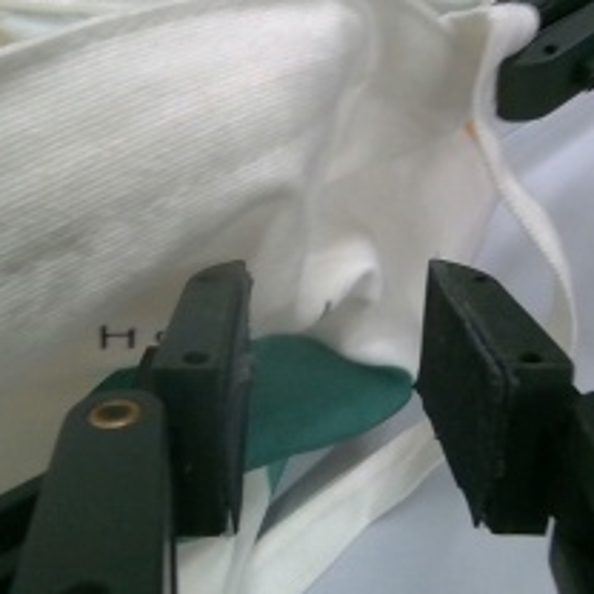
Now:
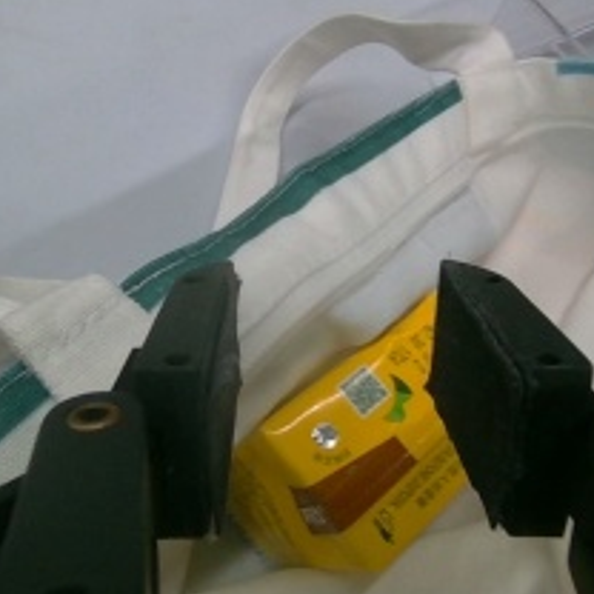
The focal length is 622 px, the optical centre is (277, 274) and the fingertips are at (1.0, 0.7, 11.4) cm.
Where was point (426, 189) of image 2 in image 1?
[170, 0]
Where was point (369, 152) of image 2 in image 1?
out of view
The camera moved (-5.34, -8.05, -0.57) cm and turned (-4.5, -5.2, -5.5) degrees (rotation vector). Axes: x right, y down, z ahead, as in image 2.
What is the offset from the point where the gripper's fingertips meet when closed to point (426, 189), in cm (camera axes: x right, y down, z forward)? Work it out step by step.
Same point in image 1: (170, 0)
Lens distortion: small
With the camera's turn undone = (170, 0) rotated by (4.5, 5.2, 5.5) degrees = (254, -64)
Disparity in y = -64 − 189 = -253 px
Pixels from centre = -64 − 274 = -338 px
Depth = (focal length × move down − pixels from centre × move ahead) / disparity = (622 × (-8.05) − (-338) × (-0.57)) / (-253) = (-5007.1 − 192.66) / (-253) = -5199.76 / (-253) = 20.6 cm
Right of the camera = (x − centre x) × depth / focal length = (426 − 277) × 20.6 / 622 = 4.9 cm
Down from the camera = (y − centre y) × depth / focal length = (189 − 274) × 20.6 / 622 = -2.8 cm
Offset = (right, down, depth) − fingertips = (4.9, -2.8, 20.6) − (1.0, 0.7, 11.4) = (3.9, -3.5, 9.2) cm
Between the fingers? no
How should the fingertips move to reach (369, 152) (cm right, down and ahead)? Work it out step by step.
Same point in image 1: out of view, so can't triangulate
Depth by eye ≈ 18.8 cm
Right of the camera = (x − centre x) × depth / focal length = (369 − 277) × 18.8 / 622 = 2.8 cm
Down from the camera = (y − centre y) × depth / focal length = (152 − 274) × 18.8 / 622 = -3.7 cm
Offset = (right, down, depth) − fingertips = (2.8, -3.7, 18.8) − (1.0, 0.7, 11.4) = (1.8, -4.4, 7.4) cm
Between the fingers? no
